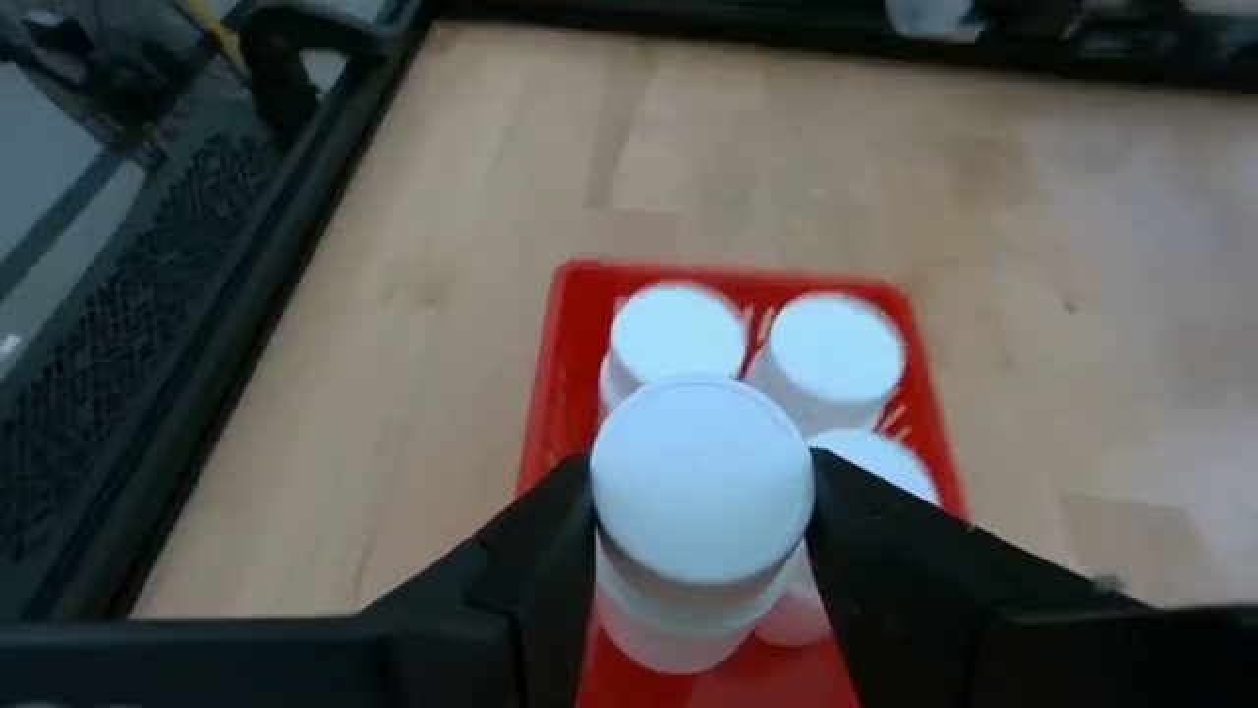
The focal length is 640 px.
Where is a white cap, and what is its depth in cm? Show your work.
Location: (700, 463)
Edge pixels: (592, 480), (810, 480)
Span in pixels = 810 - 592 = 218 px
Actual span ≈ 3.2 cm
Depth = focal length · actual span / span in pixels = 640 · 3.2 / 218 = 9.4 cm
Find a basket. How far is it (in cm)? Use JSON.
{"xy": [789, 677], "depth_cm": 17.6}
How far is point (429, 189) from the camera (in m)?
0.299
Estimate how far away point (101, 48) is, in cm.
109.8
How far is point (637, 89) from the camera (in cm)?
35.6
